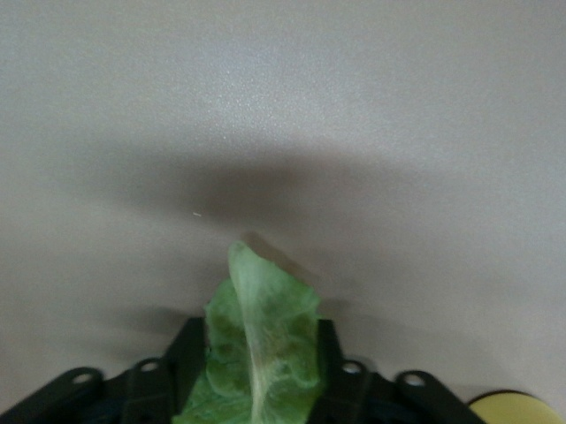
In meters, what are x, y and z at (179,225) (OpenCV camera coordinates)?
(-0.050, 0.006, 0.164)

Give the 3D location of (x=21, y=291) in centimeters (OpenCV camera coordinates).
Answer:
(-13.1, 3.9, 16.9)

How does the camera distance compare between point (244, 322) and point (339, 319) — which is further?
point (339, 319)

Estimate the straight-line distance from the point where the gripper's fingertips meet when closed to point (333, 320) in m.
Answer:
0.04

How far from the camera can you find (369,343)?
0.578 ft

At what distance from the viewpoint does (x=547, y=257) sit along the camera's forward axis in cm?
16.9

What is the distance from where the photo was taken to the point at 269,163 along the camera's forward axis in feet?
0.52

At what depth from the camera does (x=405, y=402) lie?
0.333ft

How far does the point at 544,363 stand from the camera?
18.0cm

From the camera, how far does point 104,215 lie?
16.2 centimetres

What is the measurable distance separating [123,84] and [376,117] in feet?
0.38

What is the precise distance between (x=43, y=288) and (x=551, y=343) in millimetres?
262

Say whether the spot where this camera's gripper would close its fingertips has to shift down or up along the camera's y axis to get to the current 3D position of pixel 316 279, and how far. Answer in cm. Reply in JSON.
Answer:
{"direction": "up", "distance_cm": 2.7}

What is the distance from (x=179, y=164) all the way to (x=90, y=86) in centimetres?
5.2

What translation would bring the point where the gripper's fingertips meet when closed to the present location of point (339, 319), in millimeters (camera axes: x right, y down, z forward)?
(38, -6, 10)

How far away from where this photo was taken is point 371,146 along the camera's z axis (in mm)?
158

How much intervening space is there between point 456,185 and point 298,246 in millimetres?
81

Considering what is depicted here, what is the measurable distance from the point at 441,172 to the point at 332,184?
52 millimetres

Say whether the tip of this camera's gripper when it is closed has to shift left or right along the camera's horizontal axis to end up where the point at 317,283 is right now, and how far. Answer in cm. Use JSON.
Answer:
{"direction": "right", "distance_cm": 2.7}

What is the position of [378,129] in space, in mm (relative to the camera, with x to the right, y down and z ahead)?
(43, -39, 157)

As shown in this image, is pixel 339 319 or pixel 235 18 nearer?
pixel 235 18

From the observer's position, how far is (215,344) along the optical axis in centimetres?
15.8

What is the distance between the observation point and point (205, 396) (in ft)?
0.54

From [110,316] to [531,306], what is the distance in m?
0.21
